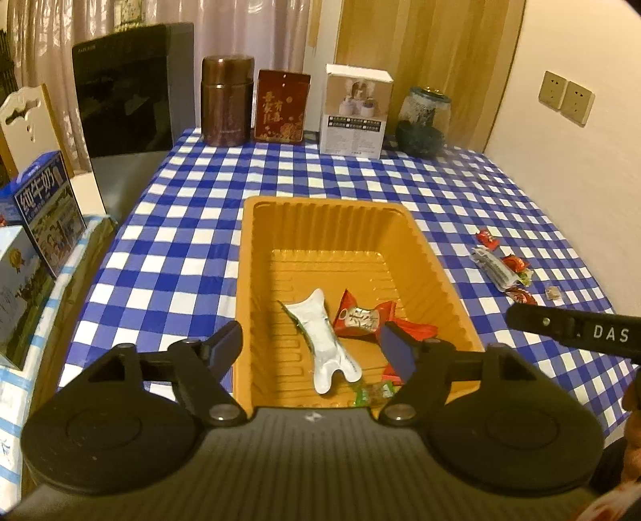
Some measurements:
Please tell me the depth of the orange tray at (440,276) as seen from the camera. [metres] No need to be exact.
0.30 m.
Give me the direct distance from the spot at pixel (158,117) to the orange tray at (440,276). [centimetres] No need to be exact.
79 cm.
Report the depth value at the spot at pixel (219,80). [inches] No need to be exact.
20 in.
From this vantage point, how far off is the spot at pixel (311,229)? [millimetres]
380 mm.
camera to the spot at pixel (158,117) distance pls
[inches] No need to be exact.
27 in.
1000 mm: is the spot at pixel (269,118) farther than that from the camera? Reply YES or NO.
NO.
